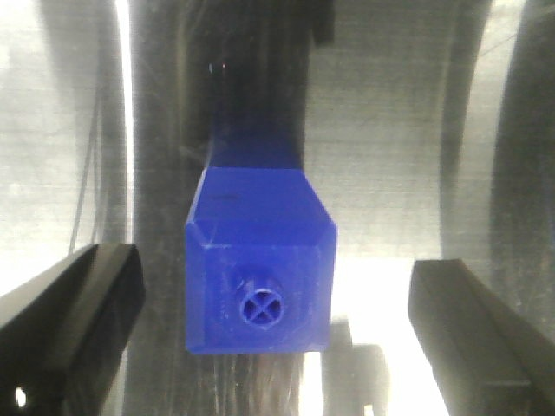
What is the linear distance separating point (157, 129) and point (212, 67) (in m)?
0.035

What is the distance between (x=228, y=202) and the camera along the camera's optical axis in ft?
0.465

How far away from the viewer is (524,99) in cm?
18.5

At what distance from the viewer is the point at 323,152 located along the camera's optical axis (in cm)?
18.7

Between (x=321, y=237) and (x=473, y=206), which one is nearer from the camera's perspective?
(x=321, y=237)

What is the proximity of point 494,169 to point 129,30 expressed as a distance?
6.50 inches

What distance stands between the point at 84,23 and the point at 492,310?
0.552 ft

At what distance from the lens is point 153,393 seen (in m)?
0.221

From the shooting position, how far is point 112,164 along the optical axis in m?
0.187

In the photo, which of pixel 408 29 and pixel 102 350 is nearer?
pixel 102 350

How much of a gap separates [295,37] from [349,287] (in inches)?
4.51

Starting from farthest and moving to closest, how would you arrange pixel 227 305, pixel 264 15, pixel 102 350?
pixel 264 15, pixel 227 305, pixel 102 350

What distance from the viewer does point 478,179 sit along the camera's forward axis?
19.3 centimetres

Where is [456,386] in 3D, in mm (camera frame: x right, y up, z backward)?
(37, -38, -84)

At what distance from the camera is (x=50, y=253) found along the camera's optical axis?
19.6cm

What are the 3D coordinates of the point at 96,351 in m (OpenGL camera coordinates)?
(-0.034, -0.032, -0.087)

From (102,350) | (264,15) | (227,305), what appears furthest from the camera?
(264,15)

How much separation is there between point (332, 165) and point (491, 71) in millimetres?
75

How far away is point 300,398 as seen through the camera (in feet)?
0.737

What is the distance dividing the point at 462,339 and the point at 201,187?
0.330 feet

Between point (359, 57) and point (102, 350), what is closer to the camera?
point (102, 350)

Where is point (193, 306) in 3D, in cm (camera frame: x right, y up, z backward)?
(-2.1, -3.4, -12.7)

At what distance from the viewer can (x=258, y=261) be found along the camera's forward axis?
0.399 ft
